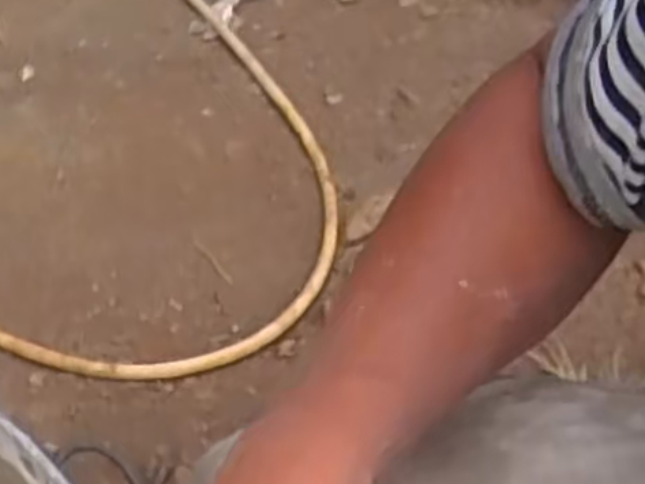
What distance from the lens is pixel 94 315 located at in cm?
102.5

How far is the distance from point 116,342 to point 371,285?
667 millimetres

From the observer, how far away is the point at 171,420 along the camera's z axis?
0.905 m

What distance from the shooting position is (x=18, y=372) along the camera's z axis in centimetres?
95.9

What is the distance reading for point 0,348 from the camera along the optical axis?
981 mm

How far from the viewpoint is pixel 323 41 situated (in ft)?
4.464

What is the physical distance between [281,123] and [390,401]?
0.933m

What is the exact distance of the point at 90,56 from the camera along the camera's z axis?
1.350m

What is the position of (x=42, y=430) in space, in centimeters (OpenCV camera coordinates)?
(-28.1, 19.1, 90.5)

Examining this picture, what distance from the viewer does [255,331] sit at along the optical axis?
3.297 ft

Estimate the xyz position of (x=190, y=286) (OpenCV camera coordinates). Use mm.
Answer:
(-149, 50, 1033)

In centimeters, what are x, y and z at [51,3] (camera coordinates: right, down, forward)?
(-42.2, -37.5, 141.1)

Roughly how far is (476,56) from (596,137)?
1.035 m

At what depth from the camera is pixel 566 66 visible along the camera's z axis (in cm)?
37.9

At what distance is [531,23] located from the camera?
1.424 m

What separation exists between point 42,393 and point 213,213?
308 millimetres
